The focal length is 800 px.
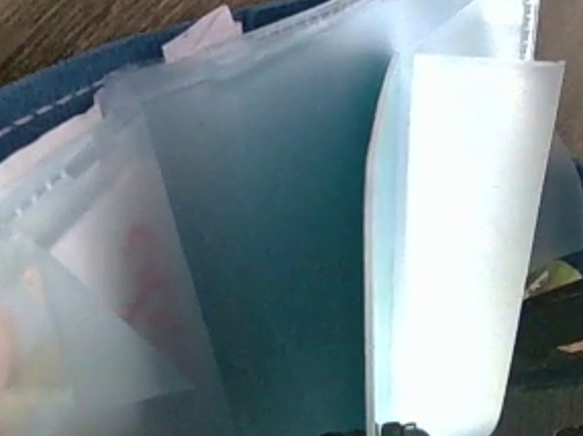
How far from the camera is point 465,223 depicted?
0.12 metres

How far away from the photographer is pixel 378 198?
0.333 ft

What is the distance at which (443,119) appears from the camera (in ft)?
0.37

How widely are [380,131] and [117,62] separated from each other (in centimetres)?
3.4

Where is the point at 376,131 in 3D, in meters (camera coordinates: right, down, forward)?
(0.011, -0.011, 0.101)

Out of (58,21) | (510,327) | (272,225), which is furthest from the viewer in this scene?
(510,327)

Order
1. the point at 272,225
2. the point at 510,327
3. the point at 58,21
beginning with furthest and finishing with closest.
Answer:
the point at 510,327 → the point at 272,225 → the point at 58,21

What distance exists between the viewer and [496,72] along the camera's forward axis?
0.382ft

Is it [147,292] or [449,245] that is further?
[449,245]

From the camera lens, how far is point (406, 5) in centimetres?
11.5

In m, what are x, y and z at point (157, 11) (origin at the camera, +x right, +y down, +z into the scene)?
(-0.015, -0.023, 0.089)

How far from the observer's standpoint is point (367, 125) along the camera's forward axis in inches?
4.37

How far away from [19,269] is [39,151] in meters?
0.01

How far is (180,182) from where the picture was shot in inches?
3.65

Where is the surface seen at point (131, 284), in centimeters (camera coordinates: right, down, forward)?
(-1.7, 0.7, 9.1)

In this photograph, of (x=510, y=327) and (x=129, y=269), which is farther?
(x=510, y=327)

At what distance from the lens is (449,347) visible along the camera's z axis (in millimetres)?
124

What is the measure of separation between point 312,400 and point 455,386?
0.094ft

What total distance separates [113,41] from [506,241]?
71 millimetres

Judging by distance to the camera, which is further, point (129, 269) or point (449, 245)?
point (449, 245)

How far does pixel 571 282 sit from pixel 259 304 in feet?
0.28

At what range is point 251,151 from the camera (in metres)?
0.10

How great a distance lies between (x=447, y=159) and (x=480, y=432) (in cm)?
5.2
